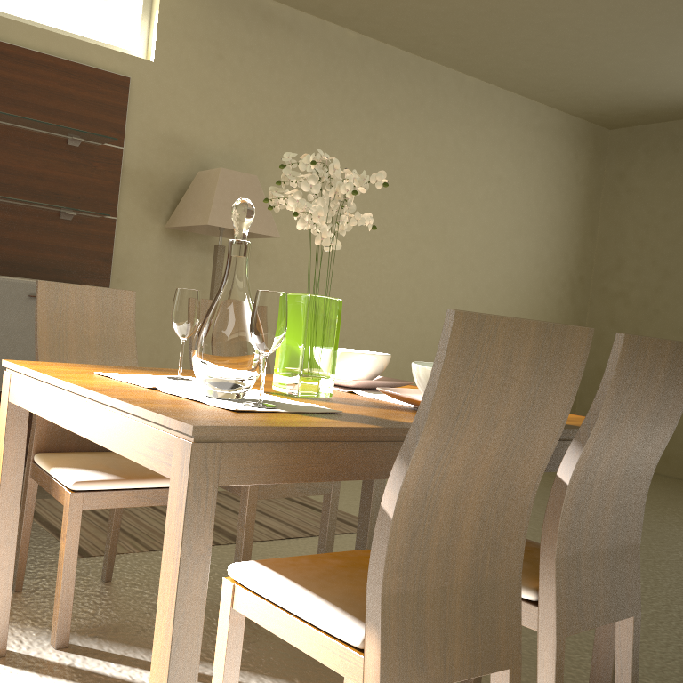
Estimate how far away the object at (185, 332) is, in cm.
201.4
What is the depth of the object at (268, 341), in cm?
159.2
